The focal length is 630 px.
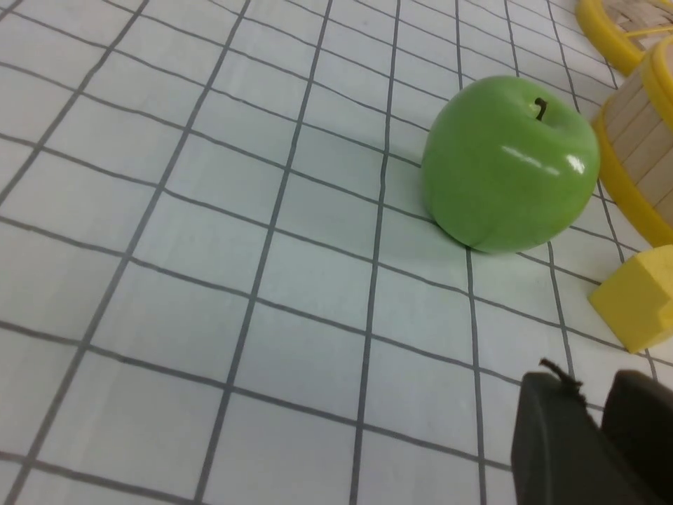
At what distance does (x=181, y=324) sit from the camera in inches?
8.98

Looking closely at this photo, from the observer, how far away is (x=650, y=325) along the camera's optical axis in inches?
11.70

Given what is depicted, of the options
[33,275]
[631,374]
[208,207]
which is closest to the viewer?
[631,374]

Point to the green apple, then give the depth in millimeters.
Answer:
(512, 165), 270 millimeters

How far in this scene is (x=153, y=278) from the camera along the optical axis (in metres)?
0.236

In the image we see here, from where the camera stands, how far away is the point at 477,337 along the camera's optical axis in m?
0.277

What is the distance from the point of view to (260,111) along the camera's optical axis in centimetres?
32.4

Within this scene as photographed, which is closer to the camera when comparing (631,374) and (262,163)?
(631,374)

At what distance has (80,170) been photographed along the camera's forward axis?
257mm

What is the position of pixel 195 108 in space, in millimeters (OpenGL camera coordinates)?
(-68, 70, -307)

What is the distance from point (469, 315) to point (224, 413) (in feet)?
0.406

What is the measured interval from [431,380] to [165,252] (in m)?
0.116

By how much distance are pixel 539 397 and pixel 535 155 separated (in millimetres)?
185

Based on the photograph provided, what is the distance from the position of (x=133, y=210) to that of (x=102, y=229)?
1.6 cm

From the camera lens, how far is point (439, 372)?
0.257 m

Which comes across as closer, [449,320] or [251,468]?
[251,468]

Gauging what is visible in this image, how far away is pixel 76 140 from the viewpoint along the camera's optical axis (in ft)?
0.874

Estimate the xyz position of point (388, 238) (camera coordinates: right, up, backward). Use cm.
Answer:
(2.5, 0.7, -29.8)
